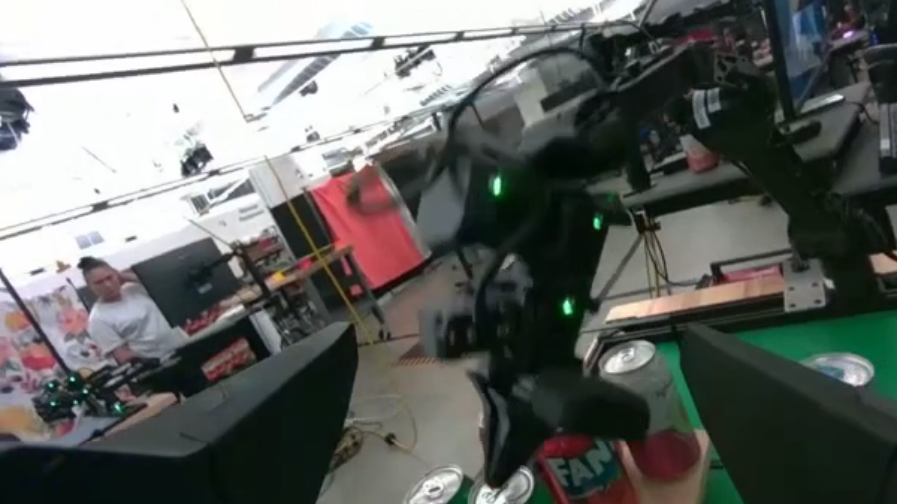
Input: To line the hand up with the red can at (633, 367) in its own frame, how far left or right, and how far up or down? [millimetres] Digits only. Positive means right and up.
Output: 131, -186
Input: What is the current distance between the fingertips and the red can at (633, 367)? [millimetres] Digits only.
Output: 363
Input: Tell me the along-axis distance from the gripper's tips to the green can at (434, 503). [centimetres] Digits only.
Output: 19.2
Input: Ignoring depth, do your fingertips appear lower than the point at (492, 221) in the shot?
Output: yes
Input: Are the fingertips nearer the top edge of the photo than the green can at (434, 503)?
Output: yes
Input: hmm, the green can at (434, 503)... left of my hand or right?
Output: left
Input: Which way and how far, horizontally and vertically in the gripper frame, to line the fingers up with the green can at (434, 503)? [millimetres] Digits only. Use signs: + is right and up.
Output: -44, -251
